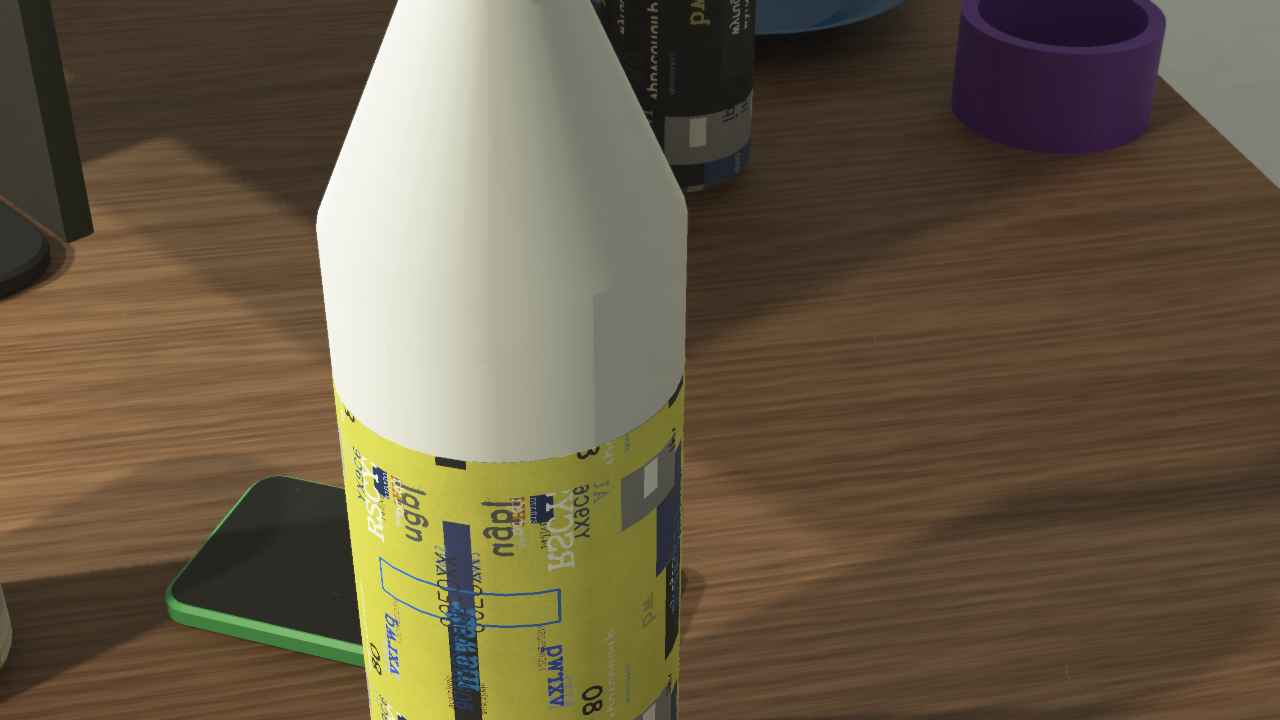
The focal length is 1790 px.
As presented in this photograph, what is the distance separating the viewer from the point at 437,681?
39.4cm

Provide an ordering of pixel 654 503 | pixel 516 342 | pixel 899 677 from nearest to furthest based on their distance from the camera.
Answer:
1. pixel 516 342
2. pixel 654 503
3. pixel 899 677

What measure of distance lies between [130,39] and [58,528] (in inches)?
15.56

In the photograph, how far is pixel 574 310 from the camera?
13.41 inches

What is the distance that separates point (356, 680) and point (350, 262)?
0.678 ft

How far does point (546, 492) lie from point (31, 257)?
40.8 centimetres

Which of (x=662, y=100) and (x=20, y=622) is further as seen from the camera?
(x=662, y=100)

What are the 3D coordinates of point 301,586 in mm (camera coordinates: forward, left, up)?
(540, 102, -68)

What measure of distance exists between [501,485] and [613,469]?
0.94 inches

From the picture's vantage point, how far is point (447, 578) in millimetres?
375

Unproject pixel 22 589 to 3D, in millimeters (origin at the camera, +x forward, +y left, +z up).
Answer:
(551, 190, -71)

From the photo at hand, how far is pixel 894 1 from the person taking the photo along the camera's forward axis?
88.8cm

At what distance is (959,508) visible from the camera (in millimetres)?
585

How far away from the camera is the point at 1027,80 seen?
2.568 ft

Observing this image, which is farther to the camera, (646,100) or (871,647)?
(646,100)

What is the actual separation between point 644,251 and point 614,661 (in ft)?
0.330

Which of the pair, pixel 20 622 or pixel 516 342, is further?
pixel 20 622

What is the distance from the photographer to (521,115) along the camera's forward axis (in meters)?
0.331

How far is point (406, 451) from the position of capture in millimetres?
361

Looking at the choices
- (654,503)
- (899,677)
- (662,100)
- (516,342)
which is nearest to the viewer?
(516,342)

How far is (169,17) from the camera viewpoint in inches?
36.35

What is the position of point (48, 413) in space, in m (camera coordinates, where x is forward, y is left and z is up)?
(0.629, 0.208, -0.019)

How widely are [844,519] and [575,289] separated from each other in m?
0.262
